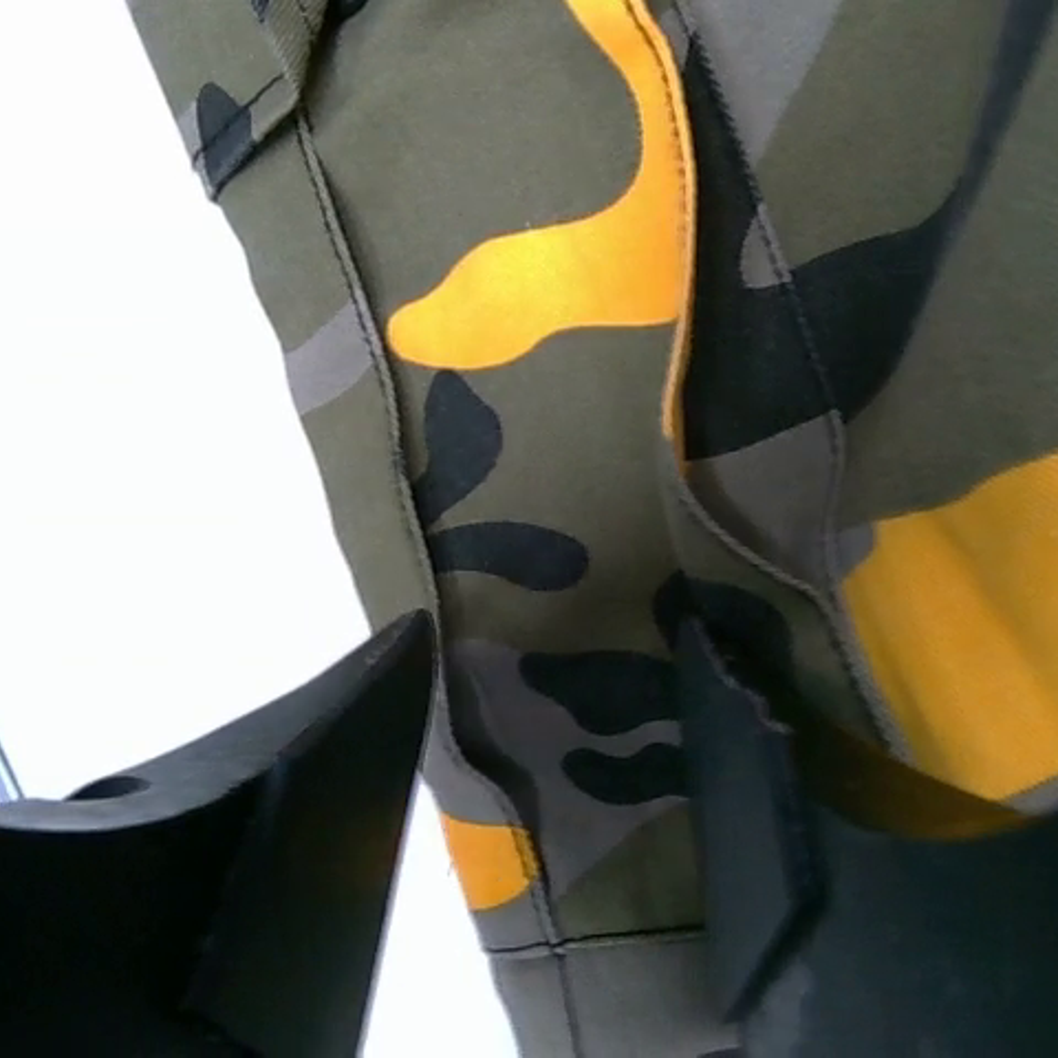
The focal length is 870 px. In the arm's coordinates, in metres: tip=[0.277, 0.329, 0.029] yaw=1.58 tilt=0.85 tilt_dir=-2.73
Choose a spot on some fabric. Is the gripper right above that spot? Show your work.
Fabric: pixel (851, 331)
Going straight down, the gripper lands at: (555, 638)
Error right in the picture ≈ 0.049 m
Error up in the picture ≈ 0.050 m
Picture right, in the arm's axes = (cos(yaw), sin(yaw)) = (cos(1.58), sin(1.58)) = (-0.009, 1.000)
Picture up, in the arm's axes = (-sin(yaw), cos(yaw)) = (-1.000, -0.009)
Move = error right × picture right + error up × picture up = 0.049 × (-0.009, 1.000) + 0.050 × (-1.000, -0.009) = (-0.050, 0.049) m
New position = tip + move = (0.277, 0.329) + (-0.050, 0.049) = (0.227, 0.378) m
Distance to move = √((-0.050)² + 0.049²) = 0.070 m
Lined up (within 0.02 m)? 0.070 ≥ 0.02, so no
